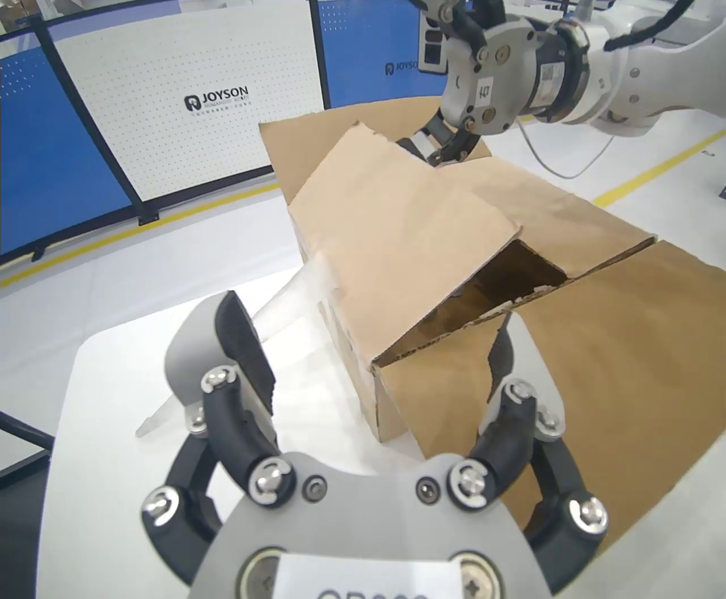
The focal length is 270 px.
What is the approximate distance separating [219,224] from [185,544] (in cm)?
204.3

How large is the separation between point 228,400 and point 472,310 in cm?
36.9

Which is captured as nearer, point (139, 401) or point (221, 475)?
point (221, 475)

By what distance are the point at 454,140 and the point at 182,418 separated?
410 mm

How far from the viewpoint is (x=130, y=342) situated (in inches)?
15.38

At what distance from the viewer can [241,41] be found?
5.135ft

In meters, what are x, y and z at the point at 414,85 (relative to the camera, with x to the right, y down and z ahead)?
(0.398, -1.882, 2.310)

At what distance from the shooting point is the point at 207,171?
6.273 ft

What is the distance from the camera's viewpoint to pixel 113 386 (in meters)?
0.344

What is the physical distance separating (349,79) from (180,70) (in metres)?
1.155

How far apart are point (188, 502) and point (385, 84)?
9.221ft

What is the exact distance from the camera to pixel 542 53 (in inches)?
6.65

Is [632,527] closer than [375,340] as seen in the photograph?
No

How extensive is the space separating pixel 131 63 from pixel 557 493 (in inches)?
92.46

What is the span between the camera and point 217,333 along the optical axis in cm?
8.1

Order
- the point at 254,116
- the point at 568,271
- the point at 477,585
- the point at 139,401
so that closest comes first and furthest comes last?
the point at 477,585
the point at 568,271
the point at 139,401
the point at 254,116

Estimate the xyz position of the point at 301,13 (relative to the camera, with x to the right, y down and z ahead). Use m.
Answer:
(-0.443, -1.845, 1.623)

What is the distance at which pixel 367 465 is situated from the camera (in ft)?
0.902

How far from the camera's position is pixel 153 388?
1.119 ft

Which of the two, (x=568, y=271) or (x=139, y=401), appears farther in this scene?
(x=139, y=401)

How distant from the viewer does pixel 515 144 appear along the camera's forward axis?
99.92 inches

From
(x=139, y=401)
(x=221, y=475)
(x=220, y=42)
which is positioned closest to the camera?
(x=221, y=475)

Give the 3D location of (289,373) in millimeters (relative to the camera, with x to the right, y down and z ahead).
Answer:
(-103, 96, 349)
